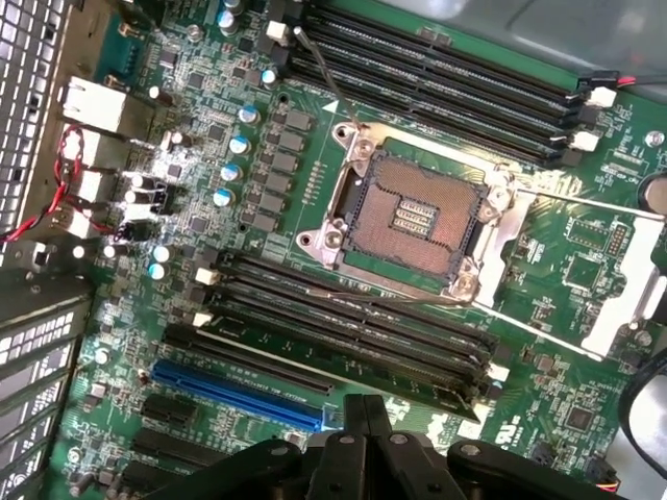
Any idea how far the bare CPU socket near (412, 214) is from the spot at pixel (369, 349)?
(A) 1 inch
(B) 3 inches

B

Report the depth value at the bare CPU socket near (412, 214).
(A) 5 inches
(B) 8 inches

B

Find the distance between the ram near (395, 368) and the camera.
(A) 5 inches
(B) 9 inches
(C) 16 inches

B

